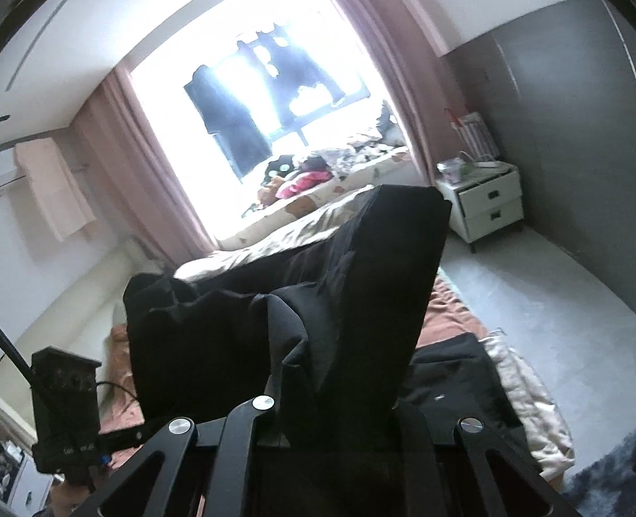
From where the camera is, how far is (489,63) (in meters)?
0.938

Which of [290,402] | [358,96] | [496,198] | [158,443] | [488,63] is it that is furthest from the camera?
[358,96]

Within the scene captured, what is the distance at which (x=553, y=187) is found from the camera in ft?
3.147

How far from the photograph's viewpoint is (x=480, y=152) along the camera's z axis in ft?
4.554

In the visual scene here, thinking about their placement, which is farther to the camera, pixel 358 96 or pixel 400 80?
pixel 358 96

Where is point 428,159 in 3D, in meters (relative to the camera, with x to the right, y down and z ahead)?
(0.664, -0.608, 1.554)

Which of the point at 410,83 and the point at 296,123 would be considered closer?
the point at 410,83

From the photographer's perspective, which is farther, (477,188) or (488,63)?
(477,188)

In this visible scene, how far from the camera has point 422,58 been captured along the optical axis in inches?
54.49

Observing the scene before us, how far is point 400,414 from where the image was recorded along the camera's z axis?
0.077m

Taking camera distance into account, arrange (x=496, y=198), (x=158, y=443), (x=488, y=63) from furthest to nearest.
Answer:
1. (x=496, y=198)
2. (x=488, y=63)
3. (x=158, y=443)

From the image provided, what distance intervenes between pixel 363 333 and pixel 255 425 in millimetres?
46

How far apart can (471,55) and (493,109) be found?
31.9 cm

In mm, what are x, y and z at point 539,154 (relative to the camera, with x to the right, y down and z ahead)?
(1035, -514, 959)

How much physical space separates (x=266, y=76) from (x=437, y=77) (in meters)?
1.267

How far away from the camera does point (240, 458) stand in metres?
0.058

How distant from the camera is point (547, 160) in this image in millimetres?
925

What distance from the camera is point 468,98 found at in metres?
1.321

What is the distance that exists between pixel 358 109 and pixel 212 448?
2383 mm

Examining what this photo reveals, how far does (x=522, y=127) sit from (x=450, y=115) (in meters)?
0.552

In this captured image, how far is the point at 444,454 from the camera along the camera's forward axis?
6.3 centimetres

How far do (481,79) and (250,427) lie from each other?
66.27 inches

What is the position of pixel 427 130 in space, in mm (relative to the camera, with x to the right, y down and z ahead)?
(658, -791, 1506)
